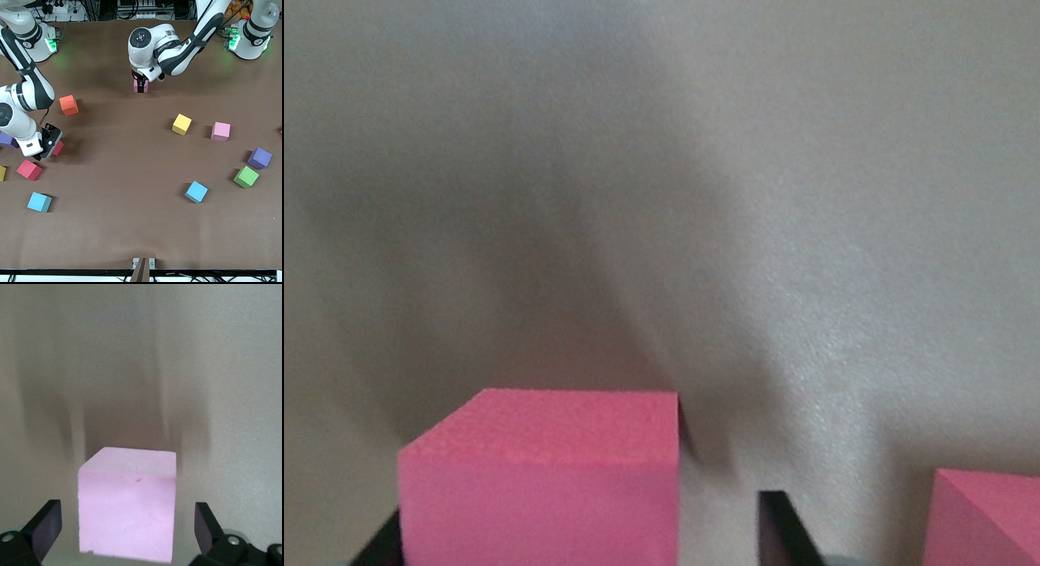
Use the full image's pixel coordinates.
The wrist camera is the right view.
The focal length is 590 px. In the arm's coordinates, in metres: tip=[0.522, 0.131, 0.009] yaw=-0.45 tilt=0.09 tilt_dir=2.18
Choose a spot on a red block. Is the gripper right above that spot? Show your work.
Red block: pixel (541, 523)
Going straight down, the gripper lands at: (599, 503)
Offset right in the image ≈ -0.006 m
Offset up in the image ≈ 0.016 m, ignoring height (the point only appears below the landing spot because of the viewpoint)
Image right, in the arm's axes = (cos(yaw), sin(yaw)) = (cos(-0.45), sin(-0.45)) = (0.900, -0.435)
Image up, in the arm's axes = (-sin(yaw), cos(yaw)) = (0.435, 0.900)
Move = offset right × image right + offset up × image up = -0.006 × (0.900, -0.435) + 0.016 × (0.435, 0.900) = (0.002, 0.017) m
New position = tip + move = (0.522, 0.131) + (0.002, 0.017) = (0.524, 0.148) m
Distance to move = √(0.002² + 0.017²) = 0.017 m
Lined up (within 0.02 m)? 0.017 < 0.02, so yes
